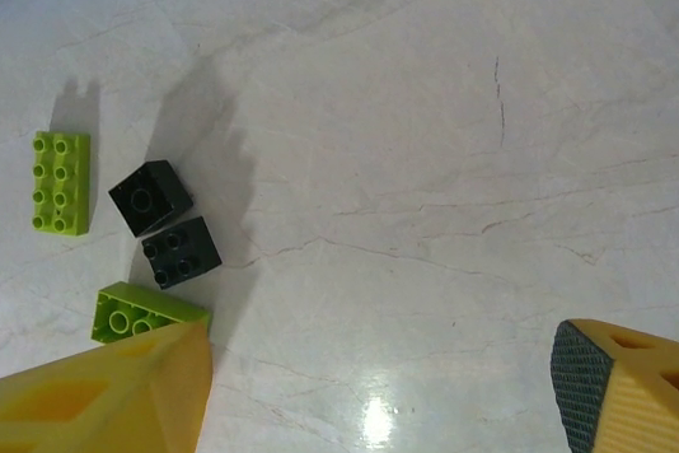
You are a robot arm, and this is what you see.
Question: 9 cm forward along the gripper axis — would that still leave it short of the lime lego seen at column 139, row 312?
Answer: Yes.

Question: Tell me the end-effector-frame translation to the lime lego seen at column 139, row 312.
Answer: 14.2 cm left / 13.9 cm down / 15.7 cm forward.

